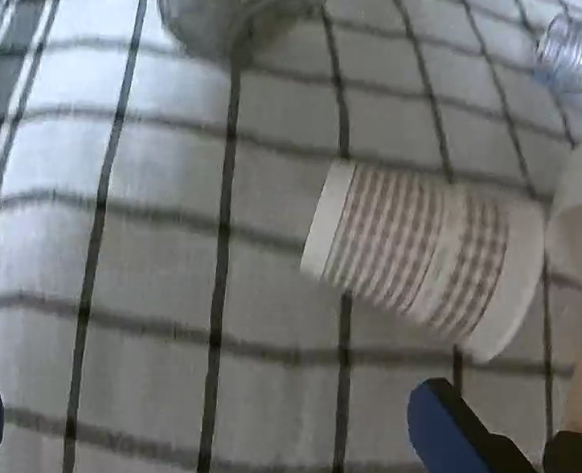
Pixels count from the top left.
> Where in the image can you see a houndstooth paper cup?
(420, 250)
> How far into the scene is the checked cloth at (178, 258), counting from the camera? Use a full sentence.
From the look of it, the checked cloth at (178, 258) is 224 mm from the camera.
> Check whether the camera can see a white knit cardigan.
nope
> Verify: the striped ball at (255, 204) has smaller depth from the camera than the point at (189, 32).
This photo doesn't show any striped ball.
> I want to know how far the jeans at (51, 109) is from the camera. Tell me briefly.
I can't see the jeans here.
